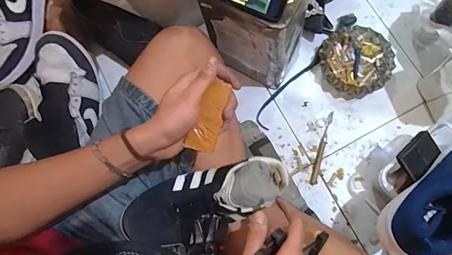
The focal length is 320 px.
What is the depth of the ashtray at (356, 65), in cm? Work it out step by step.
Opposite edges: (318, 63), (395, 63)
True size ≈ 16.1 cm
Size in the image = 395 − 318 = 77 px
Depth = focal length × true size / size in the image = 320 × 16.1 / 77 = 66.9 cm
